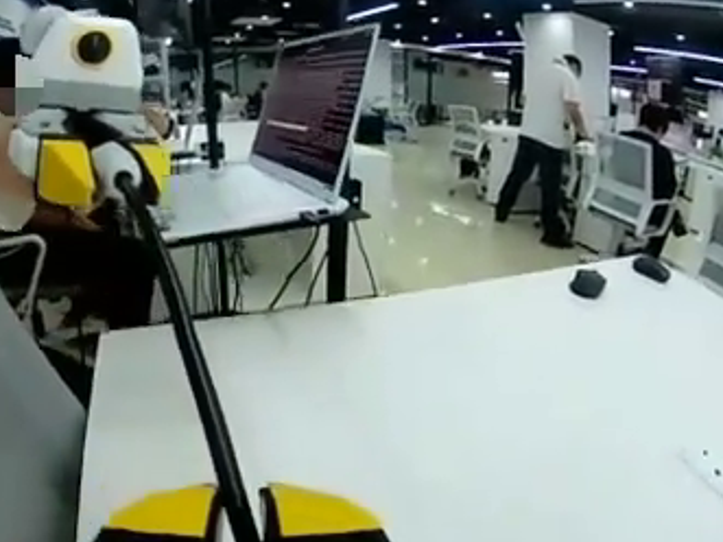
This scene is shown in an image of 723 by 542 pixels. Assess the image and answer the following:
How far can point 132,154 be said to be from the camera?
0.194 meters

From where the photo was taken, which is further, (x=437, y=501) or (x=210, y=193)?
(x=210, y=193)

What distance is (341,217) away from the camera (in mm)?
614

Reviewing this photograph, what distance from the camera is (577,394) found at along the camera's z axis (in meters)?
0.498

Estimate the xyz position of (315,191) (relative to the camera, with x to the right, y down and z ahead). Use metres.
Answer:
(-0.062, -0.110, 0.631)

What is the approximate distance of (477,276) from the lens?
286.3cm

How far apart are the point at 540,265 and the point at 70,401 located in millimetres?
3163

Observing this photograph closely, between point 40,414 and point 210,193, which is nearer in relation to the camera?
point 40,414

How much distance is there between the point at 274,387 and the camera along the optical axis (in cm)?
47.7

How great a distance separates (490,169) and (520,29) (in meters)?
2.820

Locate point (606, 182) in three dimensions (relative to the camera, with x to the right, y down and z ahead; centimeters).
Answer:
(163.6, -56.5, 268.8)

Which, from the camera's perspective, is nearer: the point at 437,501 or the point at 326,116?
the point at 437,501

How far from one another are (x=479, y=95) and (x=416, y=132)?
106.4 cm

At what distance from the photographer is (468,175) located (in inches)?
191.55

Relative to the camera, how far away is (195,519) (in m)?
0.082

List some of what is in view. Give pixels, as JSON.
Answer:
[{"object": "cable", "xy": [186, 342]}]

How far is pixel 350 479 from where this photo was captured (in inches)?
14.45

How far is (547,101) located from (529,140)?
0.388m
